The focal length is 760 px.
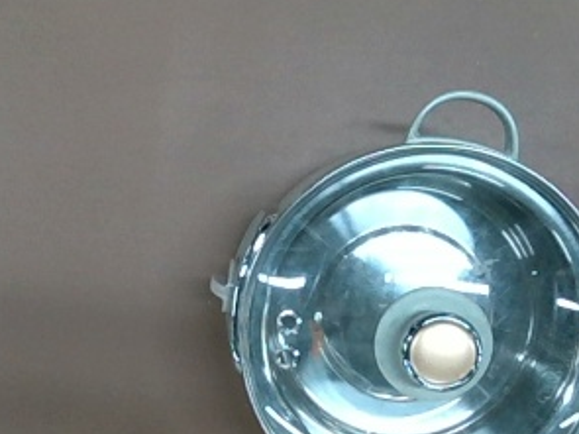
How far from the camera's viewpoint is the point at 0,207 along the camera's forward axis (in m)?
0.610

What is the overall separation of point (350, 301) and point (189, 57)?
0.228 meters

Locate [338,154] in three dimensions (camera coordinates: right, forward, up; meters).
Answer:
(0.038, 0.611, 0.048)

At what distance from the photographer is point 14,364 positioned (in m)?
0.610

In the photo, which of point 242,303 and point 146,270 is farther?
point 146,270

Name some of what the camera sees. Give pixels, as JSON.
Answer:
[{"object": "glass lid", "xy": [428, 340]}]

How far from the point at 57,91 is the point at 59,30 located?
47mm

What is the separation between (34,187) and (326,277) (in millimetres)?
246

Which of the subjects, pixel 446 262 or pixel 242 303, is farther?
pixel 446 262

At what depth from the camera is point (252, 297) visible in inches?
19.27

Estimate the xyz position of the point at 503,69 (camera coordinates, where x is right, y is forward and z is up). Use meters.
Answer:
(0.166, 0.611, 0.113)

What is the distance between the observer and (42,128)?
0.610 metres

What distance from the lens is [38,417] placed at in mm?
610

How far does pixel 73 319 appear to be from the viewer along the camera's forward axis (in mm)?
610

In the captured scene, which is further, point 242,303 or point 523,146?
point 523,146

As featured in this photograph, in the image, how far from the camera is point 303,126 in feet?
2.003

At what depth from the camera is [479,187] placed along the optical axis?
50.3 centimetres

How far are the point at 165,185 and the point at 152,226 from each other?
0.114 feet
